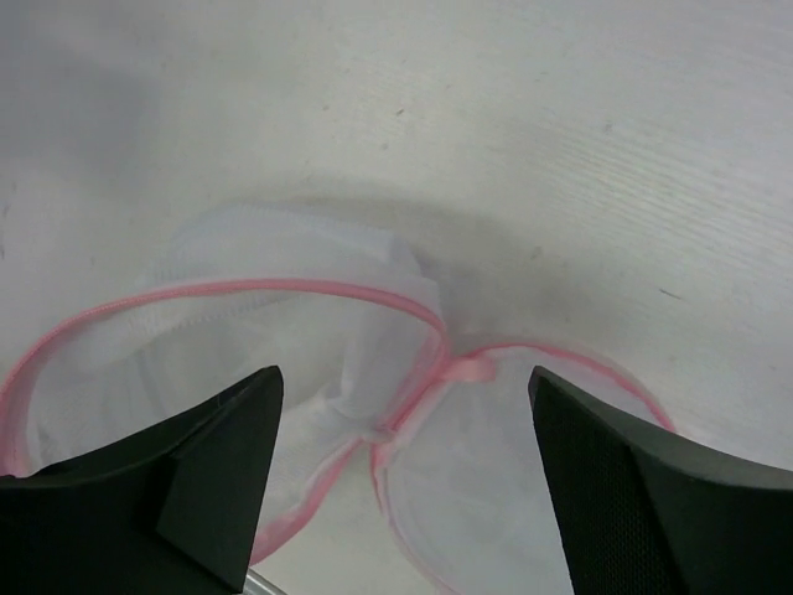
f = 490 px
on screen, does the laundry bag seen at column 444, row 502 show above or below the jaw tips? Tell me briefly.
In the 2D image, the laundry bag seen at column 444, row 502 is below the jaw tips.
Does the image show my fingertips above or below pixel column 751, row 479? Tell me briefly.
The fingertips appear above pixel column 751, row 479 in the image.
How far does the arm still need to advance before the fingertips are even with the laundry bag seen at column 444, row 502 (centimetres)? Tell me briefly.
Around 0.8 centimetres to go.
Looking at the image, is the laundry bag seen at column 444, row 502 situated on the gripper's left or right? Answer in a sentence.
For the laundry bag seen at column 444, row 502, it's right.
